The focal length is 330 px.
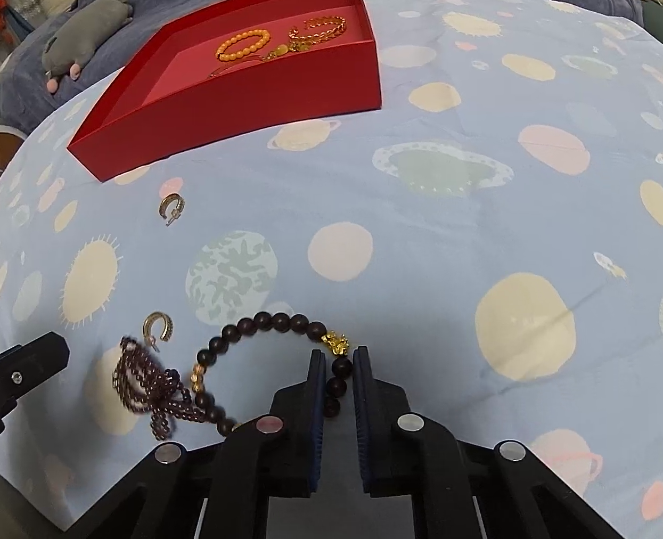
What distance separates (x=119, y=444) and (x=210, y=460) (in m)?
0.103

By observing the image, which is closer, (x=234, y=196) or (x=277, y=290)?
(x=277, y=290)

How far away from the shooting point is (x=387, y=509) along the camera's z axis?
9.5 centimetres

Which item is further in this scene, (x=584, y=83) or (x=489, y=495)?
(x=584, y=83)

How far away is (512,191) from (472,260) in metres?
0.048

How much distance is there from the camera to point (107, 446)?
125mm

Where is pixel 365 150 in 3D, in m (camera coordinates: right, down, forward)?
(0.018, -0.066, 0.174)

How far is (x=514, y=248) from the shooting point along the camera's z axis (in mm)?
132

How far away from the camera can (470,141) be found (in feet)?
0.540

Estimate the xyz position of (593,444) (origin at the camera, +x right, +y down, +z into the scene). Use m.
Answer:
(0.104, 0.069, 0.086)

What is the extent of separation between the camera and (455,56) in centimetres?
21.2

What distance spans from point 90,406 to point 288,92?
216 mm

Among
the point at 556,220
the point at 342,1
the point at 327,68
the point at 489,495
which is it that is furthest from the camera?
the point at 342,1

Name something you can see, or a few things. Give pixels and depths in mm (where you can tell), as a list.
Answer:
- gold charm [336, 343]: 126 mm
- dark bead bracelet [264, 326]
- planet-print blue cloth [499, 198]: 144 mm

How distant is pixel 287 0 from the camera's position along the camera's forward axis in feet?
0.947

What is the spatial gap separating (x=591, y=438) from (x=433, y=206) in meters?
0.127

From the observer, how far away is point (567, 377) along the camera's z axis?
0.102 metres

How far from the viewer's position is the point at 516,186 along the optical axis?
146mm
